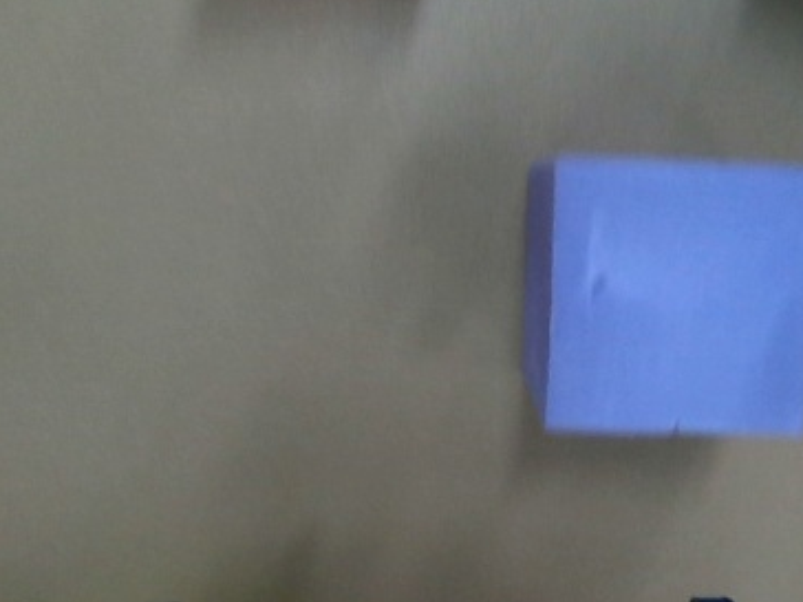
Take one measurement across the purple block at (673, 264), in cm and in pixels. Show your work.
Physical size ≈ 6.0 cm
Endpoints: (669, 433), (677, 162)
Size in the image = √((677 - 669)² + (433 - 162)²) = 271 px
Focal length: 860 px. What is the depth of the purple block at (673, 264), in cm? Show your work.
Distance = focal length × physical size / size in the image = 860 × 6.0 / 271 = 19.0 cm
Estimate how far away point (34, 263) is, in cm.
23.8
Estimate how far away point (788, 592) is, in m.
0.26
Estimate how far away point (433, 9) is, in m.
0.23
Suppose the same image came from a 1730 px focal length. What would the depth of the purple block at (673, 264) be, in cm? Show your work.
Distance = focal length × physical size / size in the image = 1730 × 6.0 / 271 = 38.3 cm
